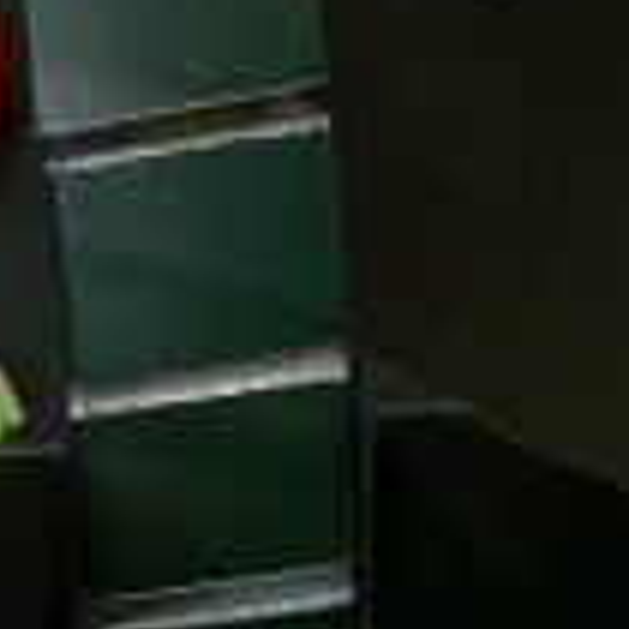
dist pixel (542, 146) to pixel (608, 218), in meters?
About 0.04 m.

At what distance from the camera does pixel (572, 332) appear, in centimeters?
40 cm or so.

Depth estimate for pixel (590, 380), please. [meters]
Maybe 0.39 m.

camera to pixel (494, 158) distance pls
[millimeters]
403 mm.

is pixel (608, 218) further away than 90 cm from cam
No.

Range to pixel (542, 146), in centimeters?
The camera is 41 cm from pixel (542, 146).

